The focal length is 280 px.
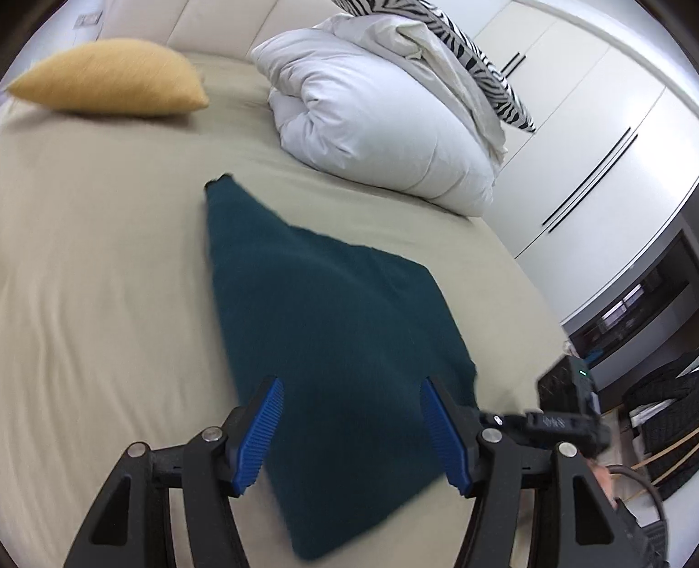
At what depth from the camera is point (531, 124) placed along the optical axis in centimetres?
52.8

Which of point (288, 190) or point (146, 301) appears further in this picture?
point (288, 190)

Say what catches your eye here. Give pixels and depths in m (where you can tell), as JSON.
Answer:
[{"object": "rolled white duvet", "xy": [373, 128], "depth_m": 0.405}, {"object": "yellow cushion", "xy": [109, 78]}, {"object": "dark teal knitted garment", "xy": [314, 301], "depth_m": 0.203}, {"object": "zebra-print cushion", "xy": [441, 19]}, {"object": "beige bed sheet", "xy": [100, 288]}]

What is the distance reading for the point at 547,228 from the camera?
143.1 centimetres

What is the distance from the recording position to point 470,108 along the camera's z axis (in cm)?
50.7

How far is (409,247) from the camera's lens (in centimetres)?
45.4

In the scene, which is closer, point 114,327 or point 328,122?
point 114,327

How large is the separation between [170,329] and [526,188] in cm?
199.8

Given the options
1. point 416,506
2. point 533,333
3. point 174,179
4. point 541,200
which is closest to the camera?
point 416,506

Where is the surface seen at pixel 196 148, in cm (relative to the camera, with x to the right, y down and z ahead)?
(-22.7, -20.6, 33.4)

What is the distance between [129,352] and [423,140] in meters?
0.529

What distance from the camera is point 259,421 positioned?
81 millimetres

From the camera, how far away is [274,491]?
0.407ft

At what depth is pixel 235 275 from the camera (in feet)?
0.635

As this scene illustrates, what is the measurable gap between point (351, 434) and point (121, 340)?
0.566 ft

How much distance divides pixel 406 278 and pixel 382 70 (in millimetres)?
389

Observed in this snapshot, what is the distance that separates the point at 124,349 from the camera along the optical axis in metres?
0.139

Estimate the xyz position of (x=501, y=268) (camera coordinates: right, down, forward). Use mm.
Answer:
(446, -51, 737)
